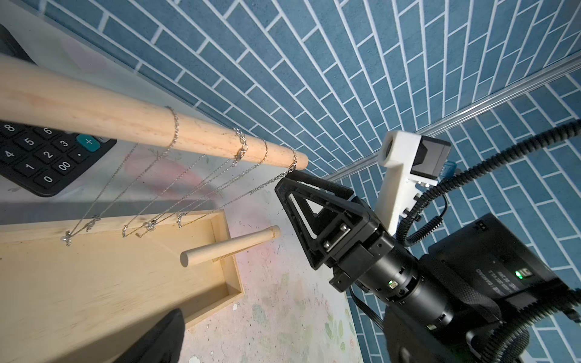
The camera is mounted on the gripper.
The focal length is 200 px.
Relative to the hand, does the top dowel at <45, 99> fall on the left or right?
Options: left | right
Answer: left
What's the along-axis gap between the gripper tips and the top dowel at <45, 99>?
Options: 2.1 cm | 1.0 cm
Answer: 1.0 cm
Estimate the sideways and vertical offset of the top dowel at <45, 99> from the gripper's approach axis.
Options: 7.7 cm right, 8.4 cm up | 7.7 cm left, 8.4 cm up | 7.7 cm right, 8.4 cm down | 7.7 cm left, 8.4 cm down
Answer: 7.7 cm left, 8.4 cm up
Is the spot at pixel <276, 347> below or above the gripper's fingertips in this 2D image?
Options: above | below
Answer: below
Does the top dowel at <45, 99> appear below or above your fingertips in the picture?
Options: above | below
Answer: above
